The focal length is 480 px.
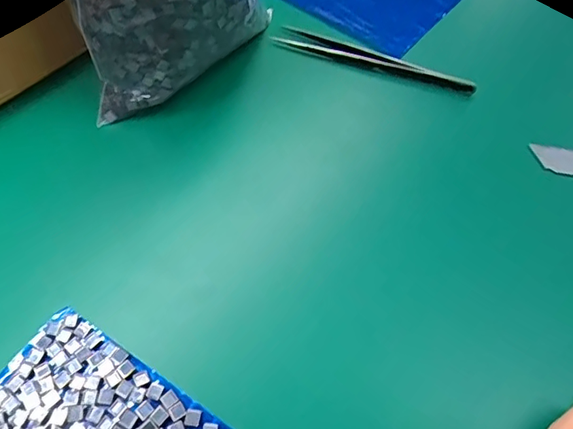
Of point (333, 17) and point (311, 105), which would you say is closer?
point (333, 17)

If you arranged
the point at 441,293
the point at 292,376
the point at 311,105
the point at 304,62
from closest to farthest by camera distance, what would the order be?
the point at 304,62, the point at 311,105, the point at 441,293, the point at 292,376

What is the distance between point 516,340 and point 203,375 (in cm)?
41.4

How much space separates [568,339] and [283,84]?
1.112ft

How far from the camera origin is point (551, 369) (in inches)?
18.26

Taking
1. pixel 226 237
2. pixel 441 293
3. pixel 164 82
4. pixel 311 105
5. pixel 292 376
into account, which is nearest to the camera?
pixel 164 82

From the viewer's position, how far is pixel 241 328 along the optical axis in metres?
0.660

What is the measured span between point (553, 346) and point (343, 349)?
0.248 metres

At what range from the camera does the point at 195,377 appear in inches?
26.65

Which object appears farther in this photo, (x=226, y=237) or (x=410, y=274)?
(x=226, y=237)

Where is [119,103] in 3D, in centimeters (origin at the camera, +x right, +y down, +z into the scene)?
(-9.7, -6.4, 27.8)

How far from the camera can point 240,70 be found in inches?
13.27

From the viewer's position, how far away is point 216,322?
673 millimetres

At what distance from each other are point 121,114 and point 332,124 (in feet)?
0.570

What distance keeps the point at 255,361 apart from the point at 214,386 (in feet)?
0.232

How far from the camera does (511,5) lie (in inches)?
20.28

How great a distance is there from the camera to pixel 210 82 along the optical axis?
1.127 feet

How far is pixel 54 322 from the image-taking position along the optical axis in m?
0.219

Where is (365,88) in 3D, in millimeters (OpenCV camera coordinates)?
(54, -85, 326)

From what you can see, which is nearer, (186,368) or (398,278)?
(398,278)

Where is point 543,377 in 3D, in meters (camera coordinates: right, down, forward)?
(0.254, 0.161, 0.474)

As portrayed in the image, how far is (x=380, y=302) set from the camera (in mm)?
558

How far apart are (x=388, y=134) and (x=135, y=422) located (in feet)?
0.922
